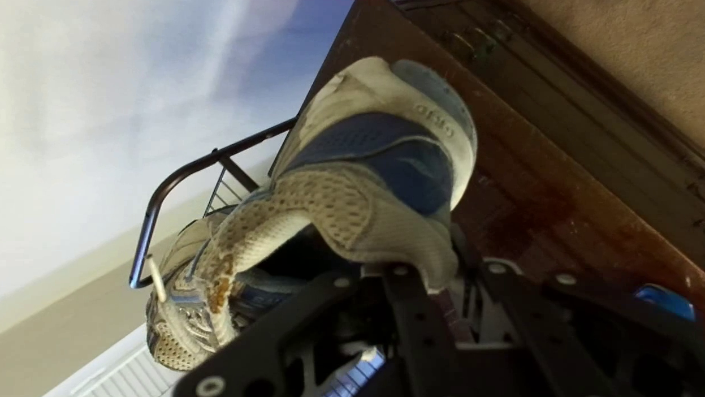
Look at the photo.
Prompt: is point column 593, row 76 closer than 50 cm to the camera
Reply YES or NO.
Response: NO

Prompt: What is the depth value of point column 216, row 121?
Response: approximately 119.7 cm

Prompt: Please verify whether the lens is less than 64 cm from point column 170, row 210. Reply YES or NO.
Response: NO

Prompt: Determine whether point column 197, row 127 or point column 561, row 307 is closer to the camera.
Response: point column 561, row 307

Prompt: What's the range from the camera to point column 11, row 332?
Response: approximately 119.2 cm

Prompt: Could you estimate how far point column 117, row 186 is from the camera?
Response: approximately 108.5 cm

